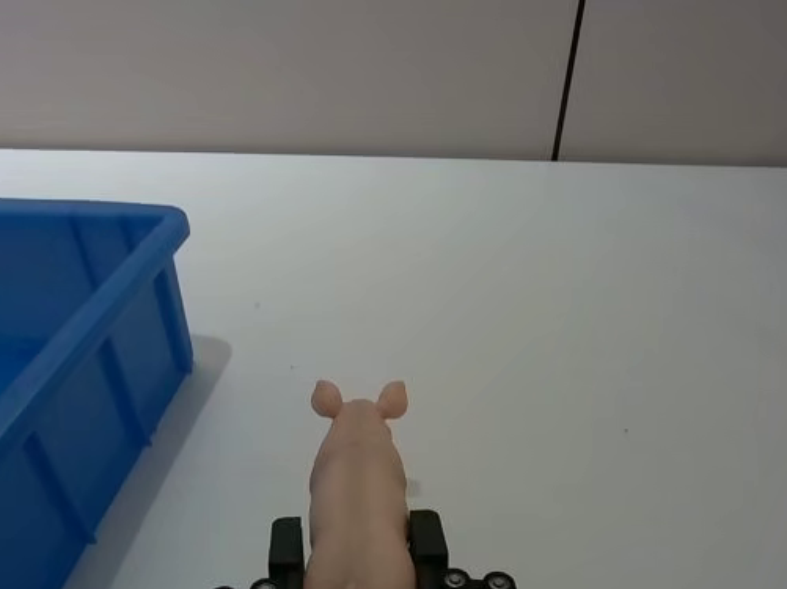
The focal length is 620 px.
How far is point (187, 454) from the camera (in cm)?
24.2
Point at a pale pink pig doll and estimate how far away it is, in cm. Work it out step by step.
Location: (357, 500)
Edge pixels: (308, 521), (406, 521)
Apparent size = 406 - 308 = 98 px
Real size ≈ 2.6 cm
Distance = focal length · real size / apparent size = 620 · 2.6 / 98 = 16.4 cm
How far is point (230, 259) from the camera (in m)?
0.365
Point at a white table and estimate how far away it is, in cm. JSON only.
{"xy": [624, 313], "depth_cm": 30.8}
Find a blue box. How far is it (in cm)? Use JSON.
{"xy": [13, 212], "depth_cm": 26.5}
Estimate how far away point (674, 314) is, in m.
0.305
